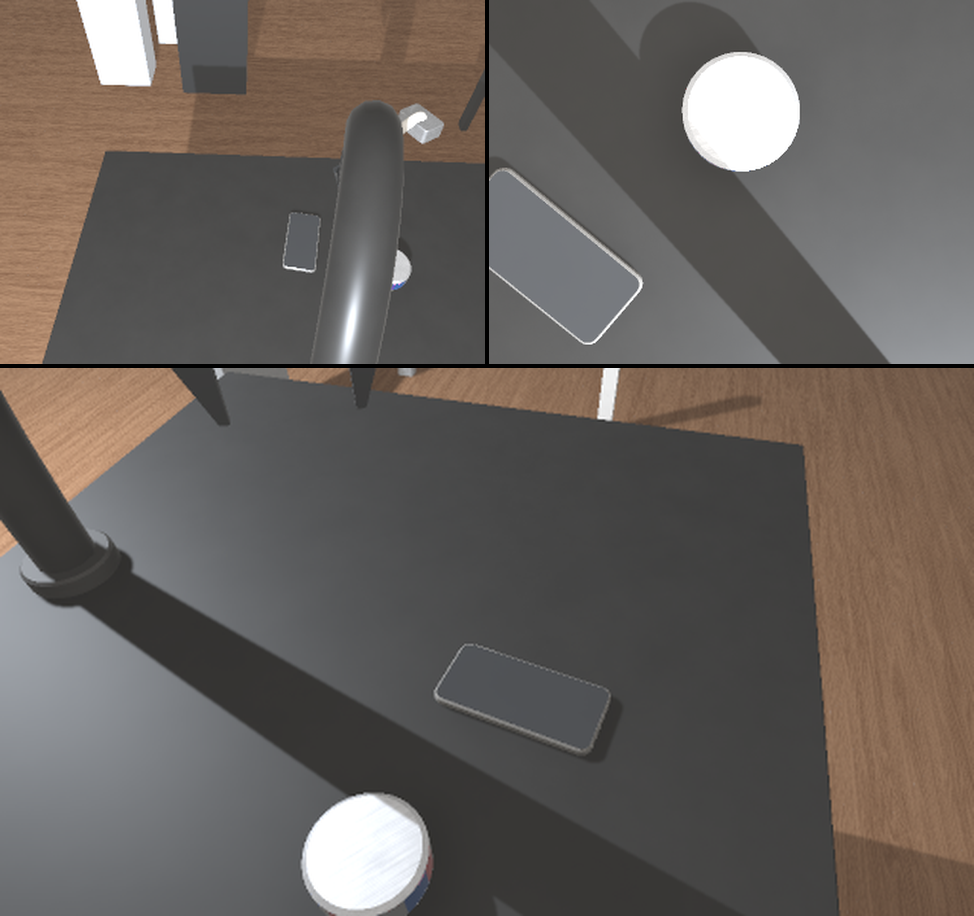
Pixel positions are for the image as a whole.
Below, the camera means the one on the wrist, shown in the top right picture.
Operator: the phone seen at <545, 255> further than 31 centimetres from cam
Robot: yes
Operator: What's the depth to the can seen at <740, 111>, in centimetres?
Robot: 37.1 centimetres
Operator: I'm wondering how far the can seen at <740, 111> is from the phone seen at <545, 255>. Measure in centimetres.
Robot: 18.2 centimetres
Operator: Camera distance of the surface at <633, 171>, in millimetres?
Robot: 402 millimetres
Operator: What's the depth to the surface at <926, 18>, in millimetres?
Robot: 413 millimetres
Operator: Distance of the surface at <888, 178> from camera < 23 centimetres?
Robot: no
